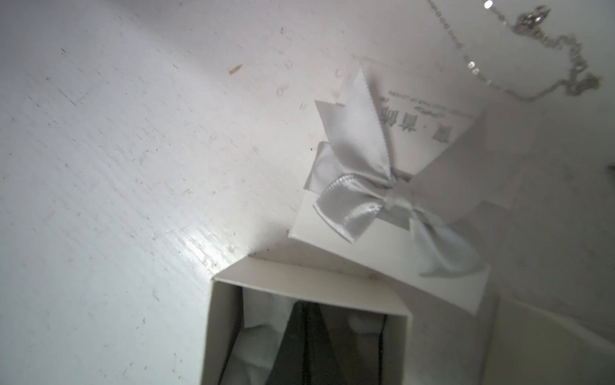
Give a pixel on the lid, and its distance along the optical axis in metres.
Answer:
(416, 127), 0.083 metres

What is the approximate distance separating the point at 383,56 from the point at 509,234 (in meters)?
0.10

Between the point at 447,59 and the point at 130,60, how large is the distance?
17.5 centimetres

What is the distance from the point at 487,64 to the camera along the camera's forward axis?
0.346 feet

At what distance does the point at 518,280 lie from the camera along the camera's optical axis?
9.9cm

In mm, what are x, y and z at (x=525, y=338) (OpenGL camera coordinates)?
(86, -54, -85)

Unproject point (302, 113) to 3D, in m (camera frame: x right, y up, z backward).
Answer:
(-0.001, 0.037, -0.114)

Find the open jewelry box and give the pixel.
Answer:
(299, 284)

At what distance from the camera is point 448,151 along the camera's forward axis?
8.1 cm

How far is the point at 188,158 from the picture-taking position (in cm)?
11.9

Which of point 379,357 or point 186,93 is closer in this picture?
point 379,357

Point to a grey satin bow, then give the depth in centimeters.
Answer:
(363, 200), 8.0 centimeters

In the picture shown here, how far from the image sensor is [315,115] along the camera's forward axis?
11.3 cm

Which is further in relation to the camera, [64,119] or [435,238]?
[64,119]

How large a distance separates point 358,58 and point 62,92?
17.5 centimetres

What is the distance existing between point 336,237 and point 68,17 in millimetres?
202

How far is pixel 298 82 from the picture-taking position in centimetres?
11.5

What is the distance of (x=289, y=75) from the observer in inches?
4.55

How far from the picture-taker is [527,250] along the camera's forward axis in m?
0.10
